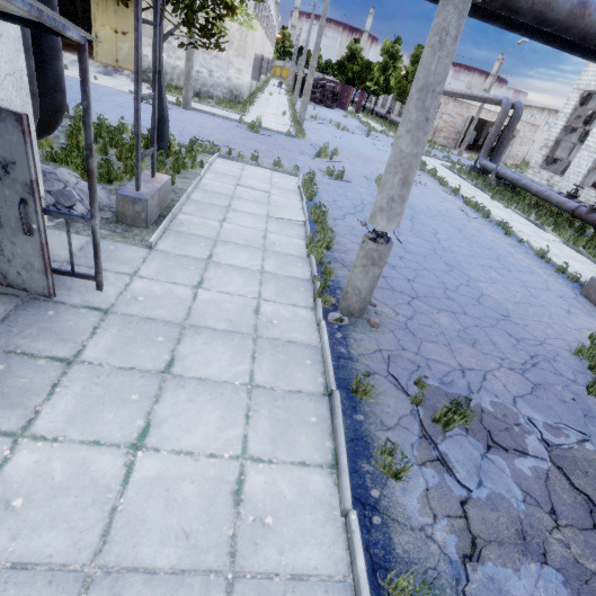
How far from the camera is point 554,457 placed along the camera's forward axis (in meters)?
4.57

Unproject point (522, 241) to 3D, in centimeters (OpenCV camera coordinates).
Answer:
(864, -215, 1378)

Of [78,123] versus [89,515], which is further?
[78,123]

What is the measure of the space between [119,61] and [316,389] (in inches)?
1102

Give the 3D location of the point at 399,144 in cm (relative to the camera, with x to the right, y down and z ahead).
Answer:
(145, -217, 520)

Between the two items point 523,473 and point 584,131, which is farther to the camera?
point 584,131

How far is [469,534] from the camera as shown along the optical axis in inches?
135

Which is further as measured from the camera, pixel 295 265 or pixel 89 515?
pixel 295 265

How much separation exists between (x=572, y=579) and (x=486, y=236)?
12196 millimetres

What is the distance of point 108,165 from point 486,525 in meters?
9.97

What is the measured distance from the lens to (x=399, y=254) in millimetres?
9572

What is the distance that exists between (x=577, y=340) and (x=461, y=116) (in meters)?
43.8

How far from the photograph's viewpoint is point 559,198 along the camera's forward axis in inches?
753

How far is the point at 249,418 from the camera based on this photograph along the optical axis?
4.00m

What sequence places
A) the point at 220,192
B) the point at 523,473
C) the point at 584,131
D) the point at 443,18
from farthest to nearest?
1. the point at 584,131
2. the point at 220,192
3. the point at 443,18
4. the point at 523,473

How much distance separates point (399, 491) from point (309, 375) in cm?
177

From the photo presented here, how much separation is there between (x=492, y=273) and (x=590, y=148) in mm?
20400

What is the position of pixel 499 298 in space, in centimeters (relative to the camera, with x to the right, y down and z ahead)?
(495, 1, 872)

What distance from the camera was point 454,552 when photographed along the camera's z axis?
3245 mm

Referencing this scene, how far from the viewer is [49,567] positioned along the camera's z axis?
2.52m

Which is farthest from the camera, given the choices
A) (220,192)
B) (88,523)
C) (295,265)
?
(220,192)

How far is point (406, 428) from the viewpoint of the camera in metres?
4.41

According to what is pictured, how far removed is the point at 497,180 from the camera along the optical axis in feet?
80.8
